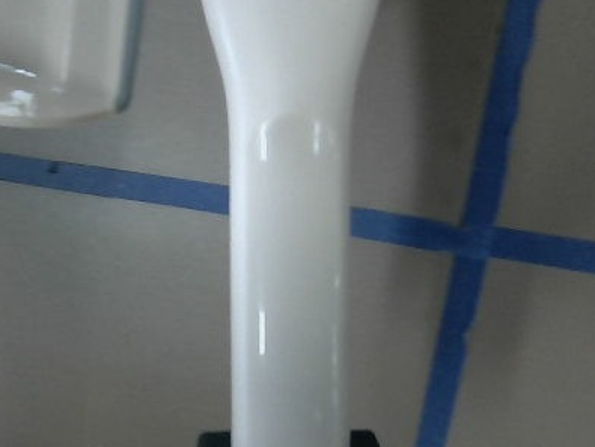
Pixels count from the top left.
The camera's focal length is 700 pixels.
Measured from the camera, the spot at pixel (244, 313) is 125mm away.
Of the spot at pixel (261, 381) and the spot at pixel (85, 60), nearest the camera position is the spot at pixel (261, 381).
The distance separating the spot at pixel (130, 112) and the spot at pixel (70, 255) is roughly 58mm.
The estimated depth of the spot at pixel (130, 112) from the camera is 222mm.
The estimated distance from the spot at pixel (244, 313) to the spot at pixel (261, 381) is 12mm.
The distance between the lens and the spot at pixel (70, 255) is 242mm.
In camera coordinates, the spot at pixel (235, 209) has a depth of 127mm.
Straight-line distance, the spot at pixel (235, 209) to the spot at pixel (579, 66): 123mm.
